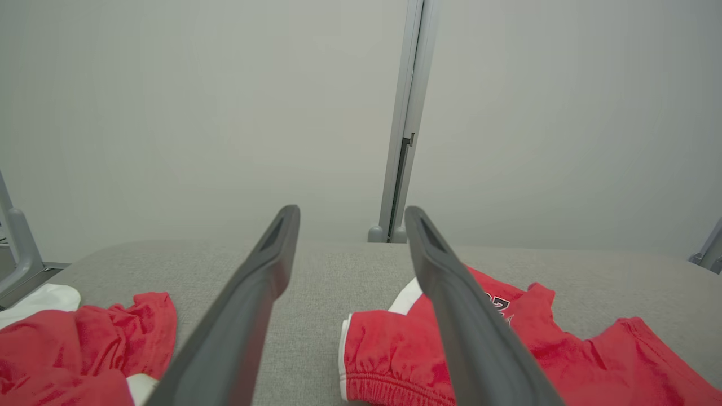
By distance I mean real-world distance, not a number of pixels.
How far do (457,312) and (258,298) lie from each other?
0.163 ft

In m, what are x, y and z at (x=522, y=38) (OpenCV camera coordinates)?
(0.370, -0.363, 0.616)

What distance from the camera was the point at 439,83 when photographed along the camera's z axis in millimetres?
650

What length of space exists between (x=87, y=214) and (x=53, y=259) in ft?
0.738

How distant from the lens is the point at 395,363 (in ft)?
0.631

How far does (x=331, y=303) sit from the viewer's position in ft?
1.049

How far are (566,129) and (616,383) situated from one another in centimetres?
66.5

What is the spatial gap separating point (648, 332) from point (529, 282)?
0.424 ft

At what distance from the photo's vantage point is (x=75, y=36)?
1.820ft

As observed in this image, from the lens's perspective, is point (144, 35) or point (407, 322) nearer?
point (407, 322)

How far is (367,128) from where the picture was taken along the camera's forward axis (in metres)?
0.676

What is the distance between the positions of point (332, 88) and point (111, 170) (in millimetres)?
597

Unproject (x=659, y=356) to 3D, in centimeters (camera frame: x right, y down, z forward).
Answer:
(29.5, 15.8, 25.2)

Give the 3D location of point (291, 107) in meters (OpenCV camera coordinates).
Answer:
(-0.160, -0.209, 0.647)

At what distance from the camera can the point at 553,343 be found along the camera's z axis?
0.827 ft

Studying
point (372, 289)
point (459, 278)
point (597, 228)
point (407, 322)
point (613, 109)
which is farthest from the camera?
point (597, 228)

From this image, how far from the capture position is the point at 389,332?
221 millimetres

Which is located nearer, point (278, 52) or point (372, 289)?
point (372, 289)

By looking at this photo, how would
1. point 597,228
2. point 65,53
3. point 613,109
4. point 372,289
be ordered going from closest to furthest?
point 372,289
point 65,53
point 613,109
point 597,228

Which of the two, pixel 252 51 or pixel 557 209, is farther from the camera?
pixel 557 209

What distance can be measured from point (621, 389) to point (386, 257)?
0.285m

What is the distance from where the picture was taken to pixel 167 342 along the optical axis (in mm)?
245

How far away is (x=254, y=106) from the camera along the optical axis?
641mm
